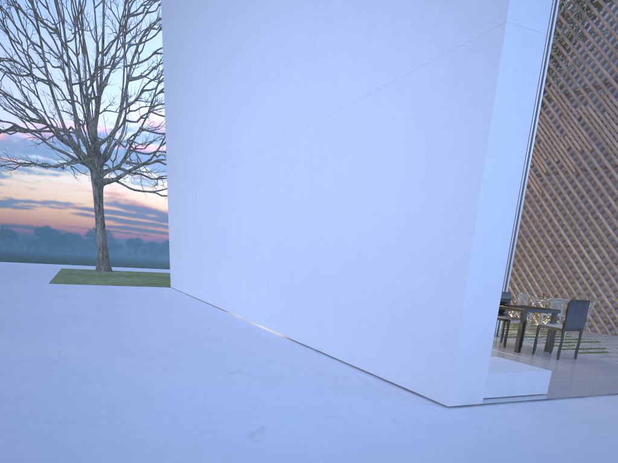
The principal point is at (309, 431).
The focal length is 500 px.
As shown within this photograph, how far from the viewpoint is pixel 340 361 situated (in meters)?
3.06

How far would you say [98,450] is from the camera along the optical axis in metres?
1.49

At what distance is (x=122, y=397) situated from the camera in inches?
80.4

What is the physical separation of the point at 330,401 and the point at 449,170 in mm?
1057

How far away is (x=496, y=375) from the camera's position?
7.52 ft

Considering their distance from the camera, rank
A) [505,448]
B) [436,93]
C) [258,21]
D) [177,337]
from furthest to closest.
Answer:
[258,21]
[177,337]
[436,93]
[505,448]

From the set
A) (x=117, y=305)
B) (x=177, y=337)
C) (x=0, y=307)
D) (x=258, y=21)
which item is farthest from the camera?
(x=117, y=305)

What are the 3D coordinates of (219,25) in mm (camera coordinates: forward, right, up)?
(4761, -854, 3896)

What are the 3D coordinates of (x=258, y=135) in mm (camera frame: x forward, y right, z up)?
(4047, -416, 2407)

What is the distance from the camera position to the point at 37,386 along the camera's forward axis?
7.01 feet

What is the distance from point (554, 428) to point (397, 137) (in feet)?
4.99

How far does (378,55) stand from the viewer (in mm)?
2412

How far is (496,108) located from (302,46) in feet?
6.64

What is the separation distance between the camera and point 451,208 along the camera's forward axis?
80.1 inches

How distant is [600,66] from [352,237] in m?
4.46

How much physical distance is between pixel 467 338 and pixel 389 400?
421 millimetres

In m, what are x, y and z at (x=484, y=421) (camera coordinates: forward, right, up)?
(2.01, 0.71, 0.04)

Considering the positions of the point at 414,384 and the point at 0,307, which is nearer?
the point at 414,384

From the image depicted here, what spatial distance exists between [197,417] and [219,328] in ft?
8.00

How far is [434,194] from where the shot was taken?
2121mm

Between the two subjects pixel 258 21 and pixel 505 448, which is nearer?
pixel 505 448

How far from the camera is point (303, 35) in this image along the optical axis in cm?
314

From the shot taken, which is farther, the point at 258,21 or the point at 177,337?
the point at 258,21
